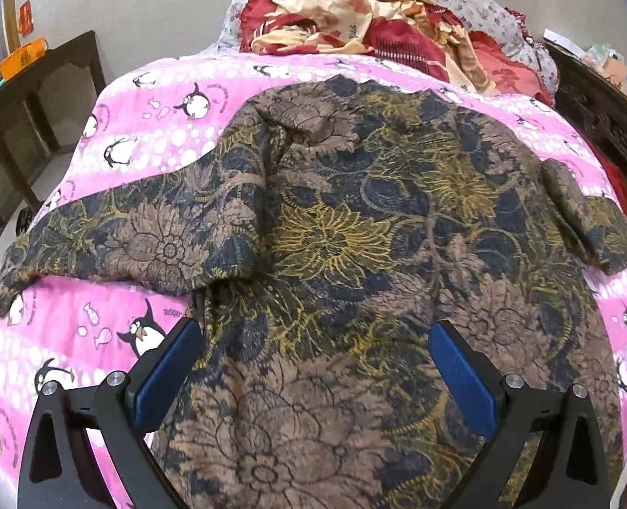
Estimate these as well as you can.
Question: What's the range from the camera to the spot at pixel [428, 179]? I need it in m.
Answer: Approximately 0.242 m.

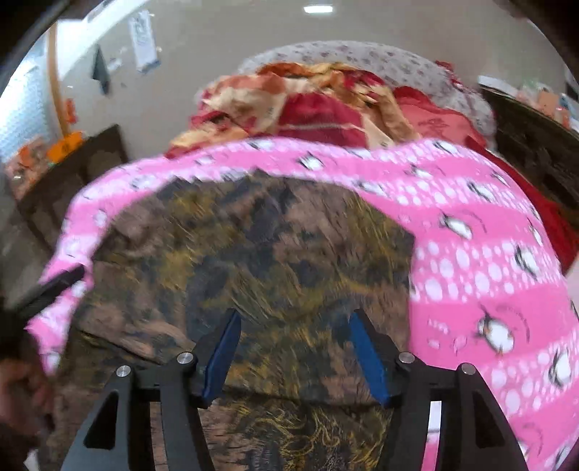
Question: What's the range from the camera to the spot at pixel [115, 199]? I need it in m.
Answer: Approximately 0.301 m.

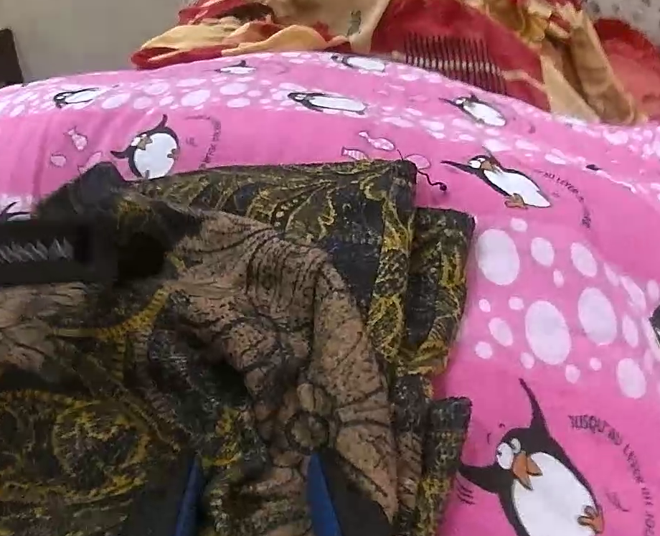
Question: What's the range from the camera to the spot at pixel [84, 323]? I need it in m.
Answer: Approximately 0.129 m.

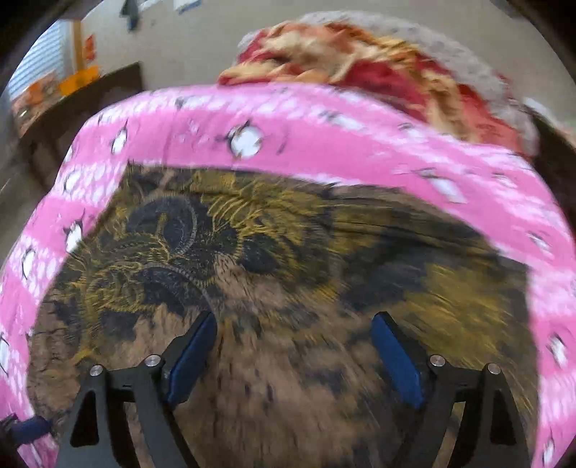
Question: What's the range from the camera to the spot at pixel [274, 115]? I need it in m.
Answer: Approximately 0.204 m.

